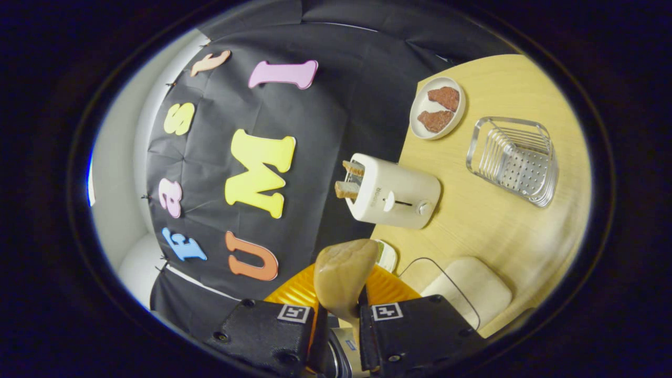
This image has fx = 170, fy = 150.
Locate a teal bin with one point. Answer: I'd need a view that shows the teal bin, and this one doesn't.
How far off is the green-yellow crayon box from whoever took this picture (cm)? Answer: I don't see any green-yellow crayon box in this image.
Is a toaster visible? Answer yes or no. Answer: Yes.
